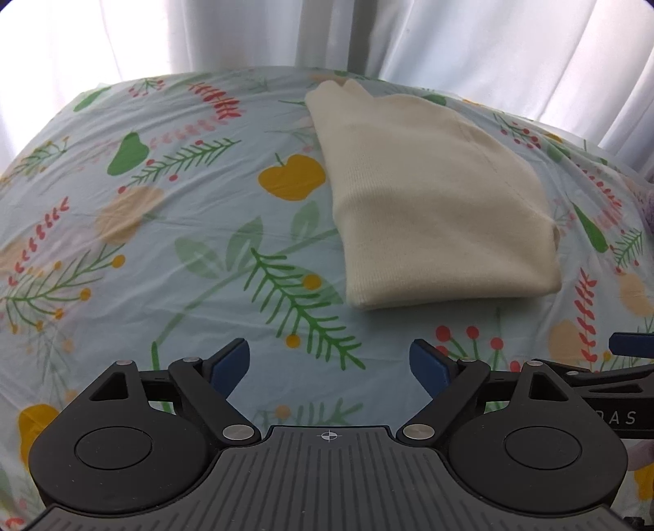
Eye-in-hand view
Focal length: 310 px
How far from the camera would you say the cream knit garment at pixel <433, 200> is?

8.7 inches

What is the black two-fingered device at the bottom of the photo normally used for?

Gripping and picking up objects.

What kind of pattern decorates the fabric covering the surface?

It has a print of leaves, sprigs, berries and yellow fruit-like shapes.

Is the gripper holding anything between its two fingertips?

No, nothing.

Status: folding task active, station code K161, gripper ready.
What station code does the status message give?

The station code is K161.

